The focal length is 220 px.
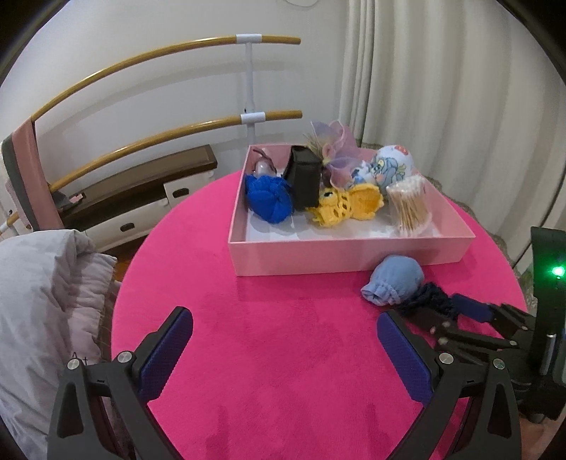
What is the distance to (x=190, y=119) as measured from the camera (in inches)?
45.21

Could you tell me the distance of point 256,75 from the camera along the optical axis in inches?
43.78

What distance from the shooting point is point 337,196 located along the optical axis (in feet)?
0.837

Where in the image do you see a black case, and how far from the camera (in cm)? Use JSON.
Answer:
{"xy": [304, 180], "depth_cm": 24.3}

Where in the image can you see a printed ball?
[392, 168]

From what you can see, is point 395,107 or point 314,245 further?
point 395,107

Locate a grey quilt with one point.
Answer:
(42,300)

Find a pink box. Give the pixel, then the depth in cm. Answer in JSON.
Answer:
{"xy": [347, 253], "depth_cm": 21.5}

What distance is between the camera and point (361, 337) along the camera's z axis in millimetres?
180

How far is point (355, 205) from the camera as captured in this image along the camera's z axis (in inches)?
10.47

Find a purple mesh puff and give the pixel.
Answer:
[334,148]

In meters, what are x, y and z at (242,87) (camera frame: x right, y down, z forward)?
(-0.228, -0.970, 1.130)

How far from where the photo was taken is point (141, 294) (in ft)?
0.652

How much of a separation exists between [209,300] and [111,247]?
130.1 cm

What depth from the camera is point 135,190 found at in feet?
3.270

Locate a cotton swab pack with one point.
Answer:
(410, 208)

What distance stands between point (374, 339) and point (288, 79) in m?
1.572

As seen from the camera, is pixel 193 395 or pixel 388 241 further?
pixel 388 241

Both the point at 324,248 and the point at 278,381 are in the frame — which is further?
the point at 324,248

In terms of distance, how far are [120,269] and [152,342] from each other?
1.475 metres

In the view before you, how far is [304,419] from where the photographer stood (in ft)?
0.427

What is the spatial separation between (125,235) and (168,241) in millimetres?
1140

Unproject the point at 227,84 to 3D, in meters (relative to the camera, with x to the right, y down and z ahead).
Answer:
(-0.314, -0.968, 1.080)
